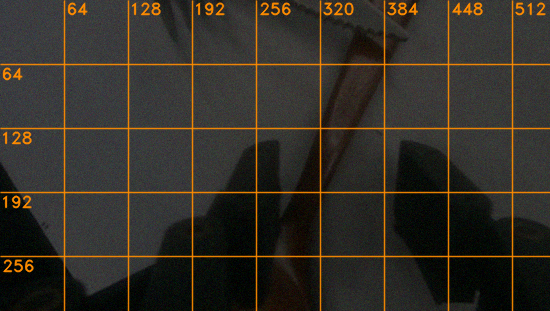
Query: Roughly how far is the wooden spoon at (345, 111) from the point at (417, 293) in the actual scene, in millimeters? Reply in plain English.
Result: That's roughly 63 mm.
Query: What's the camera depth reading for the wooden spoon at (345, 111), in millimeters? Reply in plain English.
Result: Its depth is about 109 mm.
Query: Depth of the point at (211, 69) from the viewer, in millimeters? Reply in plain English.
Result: 125 mm or so.
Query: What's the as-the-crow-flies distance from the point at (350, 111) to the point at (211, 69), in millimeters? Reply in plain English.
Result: 50 mm or so.
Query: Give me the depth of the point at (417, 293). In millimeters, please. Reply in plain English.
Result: Estimated at 114 mm.
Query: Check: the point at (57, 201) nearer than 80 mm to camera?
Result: no
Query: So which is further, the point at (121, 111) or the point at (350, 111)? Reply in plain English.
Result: The point at (121, 111) lies farther out.
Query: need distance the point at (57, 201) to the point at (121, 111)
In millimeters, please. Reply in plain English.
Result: roughly 40 mm
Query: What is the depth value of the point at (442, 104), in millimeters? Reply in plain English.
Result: Roughly 111 mm.
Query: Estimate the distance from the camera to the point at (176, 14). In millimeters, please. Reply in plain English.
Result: Close to 128 mm.
